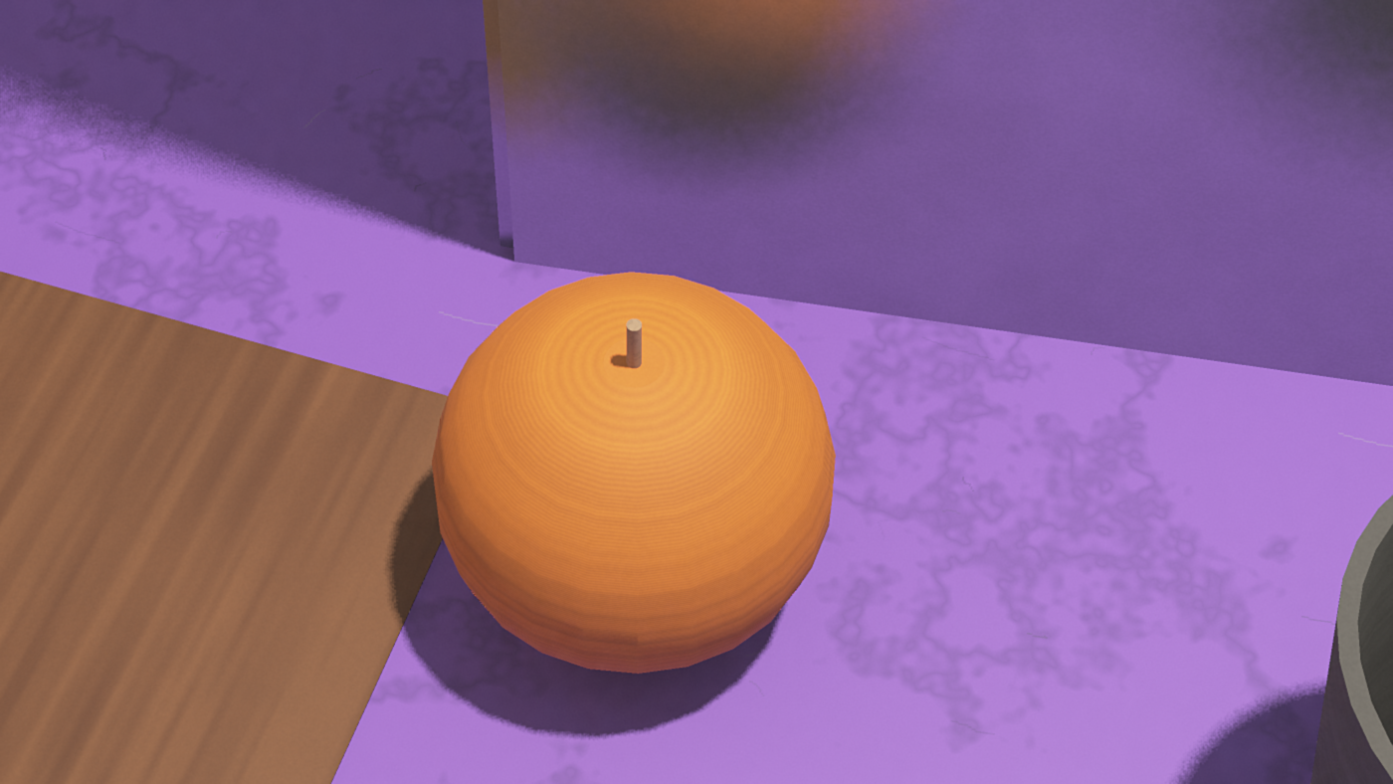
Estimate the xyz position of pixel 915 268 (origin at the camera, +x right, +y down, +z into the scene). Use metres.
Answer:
(0.043, -0.024, 0.467)

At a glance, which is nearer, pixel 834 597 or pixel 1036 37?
pixel 1036 37

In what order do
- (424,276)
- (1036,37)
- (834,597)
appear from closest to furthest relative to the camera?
(1036,37), (834,597), (424,276)

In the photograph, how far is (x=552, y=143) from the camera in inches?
17.91

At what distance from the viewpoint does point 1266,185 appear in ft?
1.418

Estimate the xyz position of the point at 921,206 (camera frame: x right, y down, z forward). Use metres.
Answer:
(0.043, -0.035, 0.452)

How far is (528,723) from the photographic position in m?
0.425

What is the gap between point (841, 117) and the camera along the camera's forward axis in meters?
0.436

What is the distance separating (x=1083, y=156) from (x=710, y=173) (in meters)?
0.070

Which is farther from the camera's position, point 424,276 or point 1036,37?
point 424,276

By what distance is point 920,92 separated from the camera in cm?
42.7

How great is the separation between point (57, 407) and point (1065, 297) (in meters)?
0.196

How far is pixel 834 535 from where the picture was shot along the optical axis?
1.474 feet

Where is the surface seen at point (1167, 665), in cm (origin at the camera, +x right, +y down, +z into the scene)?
(8.5, 5.0, 43.4)

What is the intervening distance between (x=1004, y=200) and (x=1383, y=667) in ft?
0.367

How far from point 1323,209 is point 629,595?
0.149 metres

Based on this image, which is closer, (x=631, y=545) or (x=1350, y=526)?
(x=631, y=545)

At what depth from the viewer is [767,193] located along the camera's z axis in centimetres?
45.6

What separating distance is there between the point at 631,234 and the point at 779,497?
9.7 cm

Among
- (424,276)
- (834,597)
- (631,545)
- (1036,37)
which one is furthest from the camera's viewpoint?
(424,276)

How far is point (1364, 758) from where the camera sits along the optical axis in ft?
1.117

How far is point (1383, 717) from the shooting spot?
0.406 metres

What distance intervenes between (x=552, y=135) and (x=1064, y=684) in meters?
0.139
